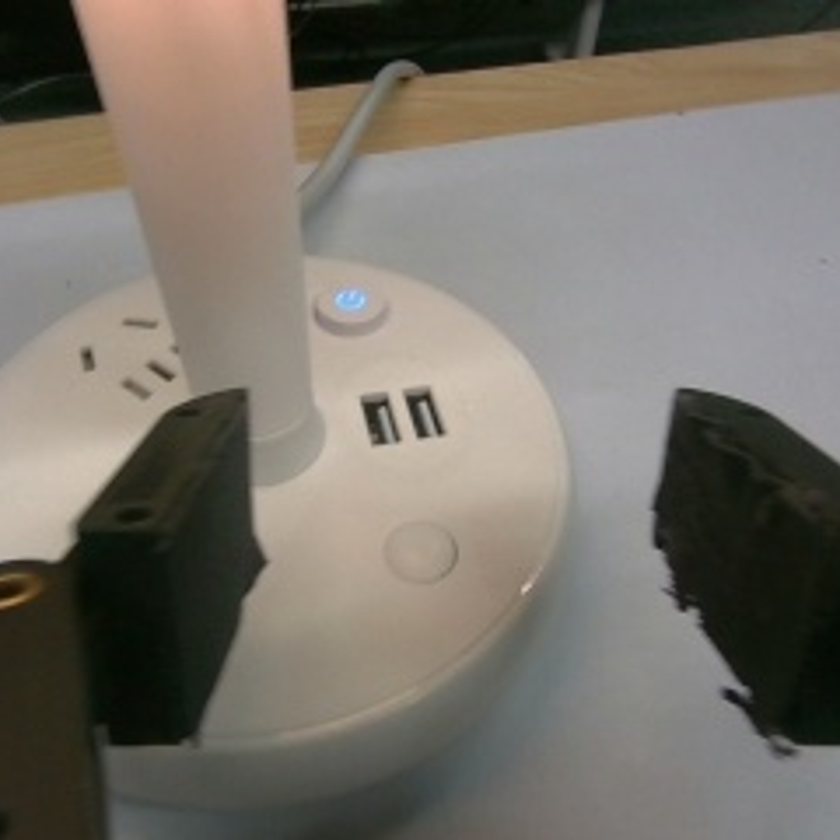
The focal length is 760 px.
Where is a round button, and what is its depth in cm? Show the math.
Location: (421, 551)
Opposite edges: (386, 553), (456, 553)
Size in the image = 456 − 386 = 70 px
Actual size ≈ 1.1 cm
Depth = focal length × actual size / size in the image = 760 × 1.1 / 70 = 11.9 cm
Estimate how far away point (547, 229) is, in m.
0.235
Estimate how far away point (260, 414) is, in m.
0.124
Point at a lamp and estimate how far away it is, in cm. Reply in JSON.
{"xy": [411, 463], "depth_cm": 13.6}
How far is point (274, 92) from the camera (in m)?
0.089
